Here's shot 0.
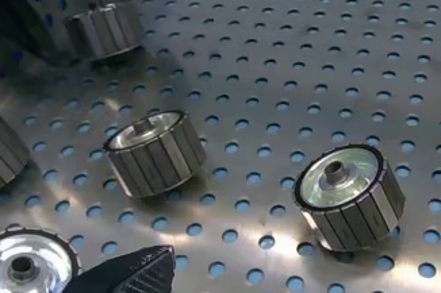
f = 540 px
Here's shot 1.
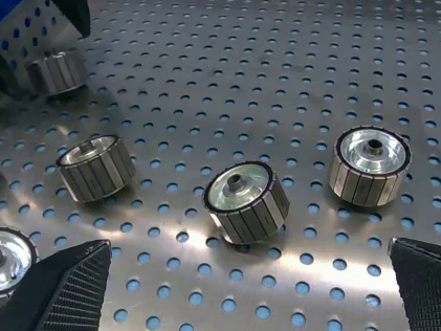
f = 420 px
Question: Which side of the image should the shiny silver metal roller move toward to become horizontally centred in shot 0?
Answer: Right.

